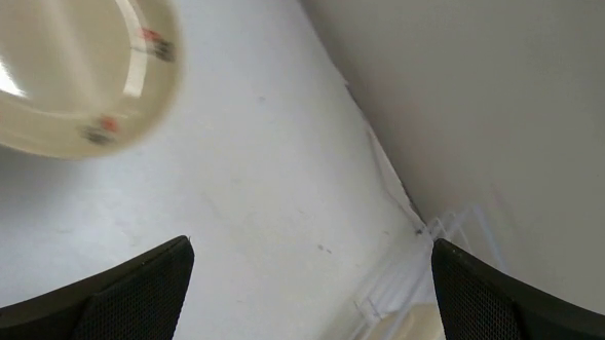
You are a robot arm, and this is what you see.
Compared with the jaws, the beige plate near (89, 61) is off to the left.
